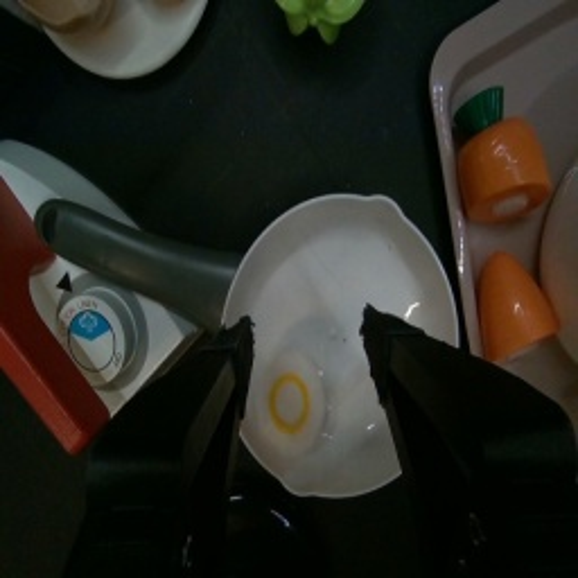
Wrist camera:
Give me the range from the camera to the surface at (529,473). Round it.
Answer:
around 7 cm
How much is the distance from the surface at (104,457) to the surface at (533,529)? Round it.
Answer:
around 8 cm
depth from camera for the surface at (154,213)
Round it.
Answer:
around 23 cm
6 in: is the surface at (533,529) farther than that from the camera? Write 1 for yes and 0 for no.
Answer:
0
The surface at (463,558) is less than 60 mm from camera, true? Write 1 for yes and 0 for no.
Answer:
0
